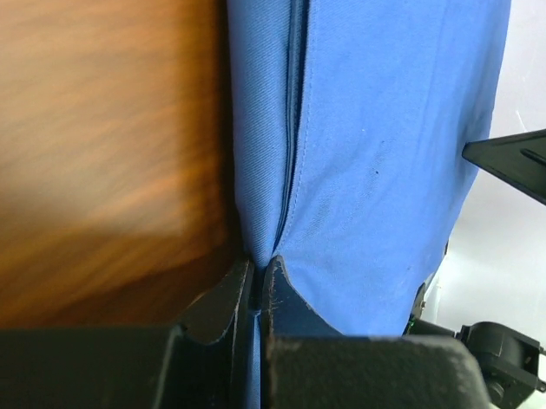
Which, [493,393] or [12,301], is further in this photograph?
[493,393]

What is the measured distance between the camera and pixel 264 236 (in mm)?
130

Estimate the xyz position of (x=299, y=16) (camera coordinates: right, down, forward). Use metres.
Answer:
(0.009, -0.066, 0.117)

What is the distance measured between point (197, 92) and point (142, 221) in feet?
0.156

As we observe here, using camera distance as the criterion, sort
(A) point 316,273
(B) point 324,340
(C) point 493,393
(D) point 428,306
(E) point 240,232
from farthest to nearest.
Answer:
(D) point 428,306, (C) point 493,393, (A) point 316,273, (E) point 240,232, (B) point 324,340

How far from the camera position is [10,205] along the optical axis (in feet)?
0.262

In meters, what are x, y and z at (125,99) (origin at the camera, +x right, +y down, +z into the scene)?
(-0.042, -0.030, 0.097)

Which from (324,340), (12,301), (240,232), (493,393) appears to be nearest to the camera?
(324,340)

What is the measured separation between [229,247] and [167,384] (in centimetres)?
11.1

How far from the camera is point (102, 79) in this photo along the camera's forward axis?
0.298ft

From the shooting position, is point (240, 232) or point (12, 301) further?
point (240, 232)

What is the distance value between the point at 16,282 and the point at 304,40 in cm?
11.4

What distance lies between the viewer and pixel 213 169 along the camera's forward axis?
13.0 centimetres

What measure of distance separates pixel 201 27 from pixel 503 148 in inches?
9.12

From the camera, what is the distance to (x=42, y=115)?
0.267ft

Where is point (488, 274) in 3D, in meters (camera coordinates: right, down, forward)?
(0.424, 0.138, 0.650)

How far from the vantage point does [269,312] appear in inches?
3.30

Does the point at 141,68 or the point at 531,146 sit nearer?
the point at 141,68

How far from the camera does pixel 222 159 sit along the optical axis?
0.133m

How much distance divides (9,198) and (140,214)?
0.035m

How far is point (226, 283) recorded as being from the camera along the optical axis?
0.345 feet

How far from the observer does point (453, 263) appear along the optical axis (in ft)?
2.243

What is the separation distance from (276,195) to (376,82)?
3.82 inches
